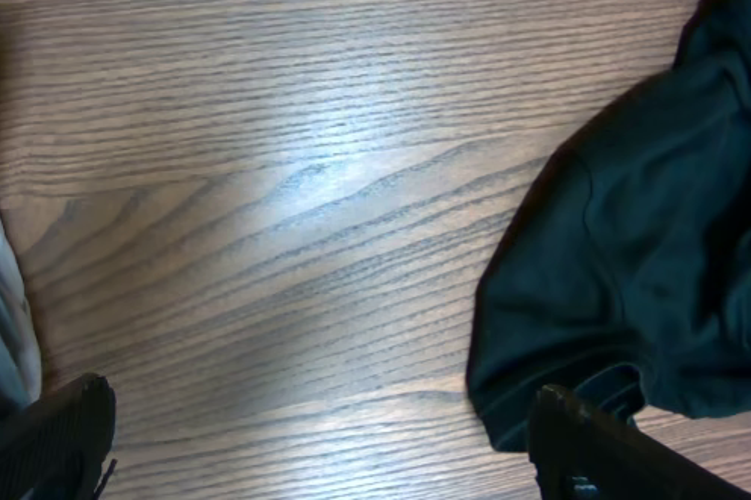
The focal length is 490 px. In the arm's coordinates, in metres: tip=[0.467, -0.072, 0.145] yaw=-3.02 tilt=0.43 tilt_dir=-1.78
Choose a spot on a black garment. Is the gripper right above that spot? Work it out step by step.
Black garment: at (642, 296)
Where the gripper would land: (279, 280)
Gap right in the picture ≈ 0.199 m
Gap up in the picture ≈ -0.010 m
Picture right, in the arm's axes = (cos(yaw), sin(yaw)) = (cos(-3.02), sin(-3.02)) = (-0.993, -0.121)
Picture up, in the arm's axes = (-sin(yaw), cos(yaw)) = (0.121, -0.993)
Move = gap right × picture right + gap up × picture up = 0.199 × (-0.993, -0.121) + (-0.010) × (0.121, -0.993) = (-0.199, -0.014) m
New position = tip + move = (0.467, -0.072) + (-0.199, -0.014) = (0.268, -0.086) m
Distance to move = √((-0.199)² + (-0.014)²) = 0.199 m
Lined up (within 0.02 m)? 0.199 ≥ 0.02, so no
